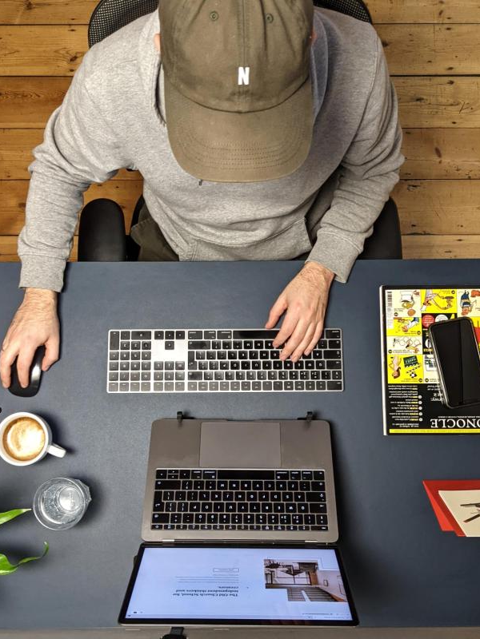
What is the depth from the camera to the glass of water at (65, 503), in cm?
97.9
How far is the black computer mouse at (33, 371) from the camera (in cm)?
104.2
